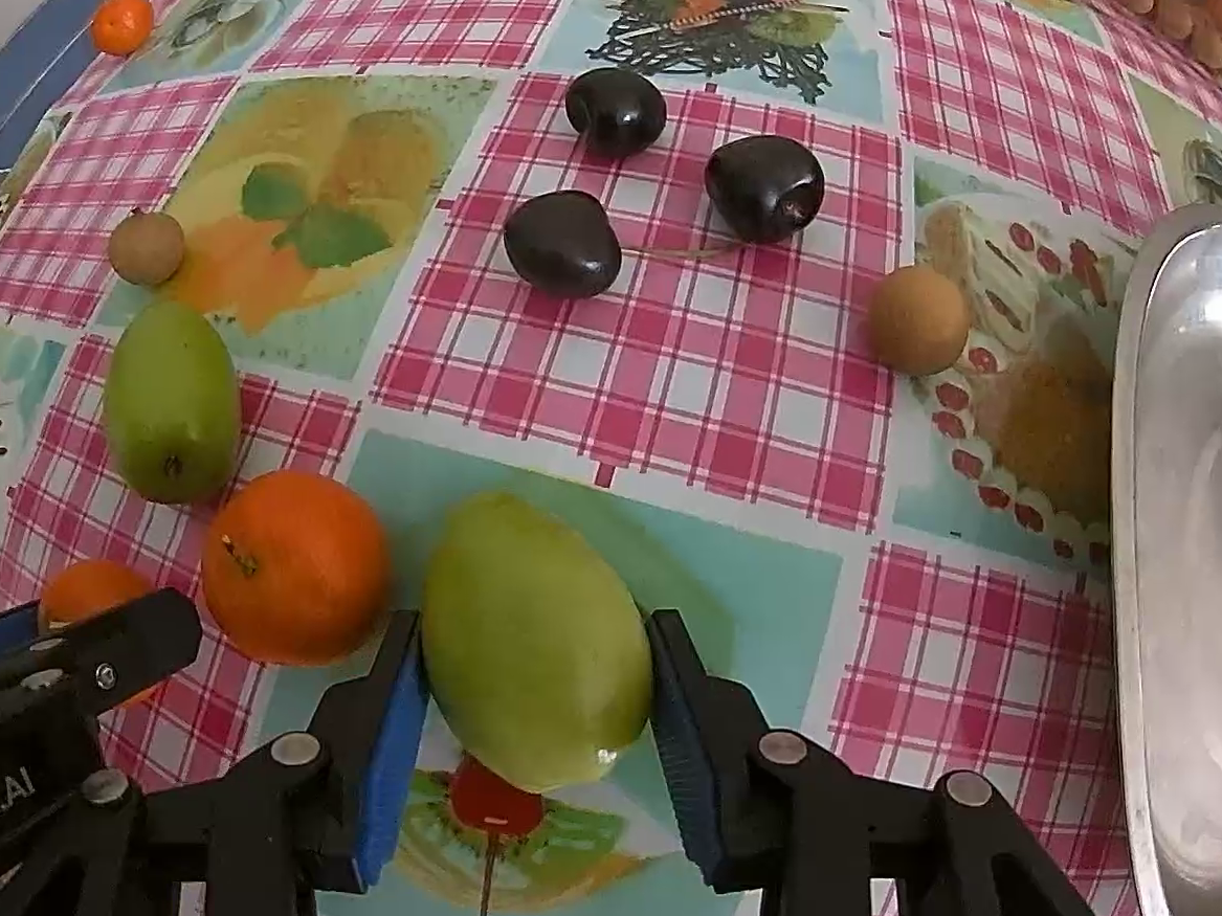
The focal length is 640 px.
If you packed items into a bag while scanning the picture left to right, would the small orange at <297, 574> go in after the green fruit at <535, 649>?
no
Looking from the camera, where would a wedge on the small orange at <297, 574> stop it from drifting sideways into the green fruit at <535, 649>, left or right?
right
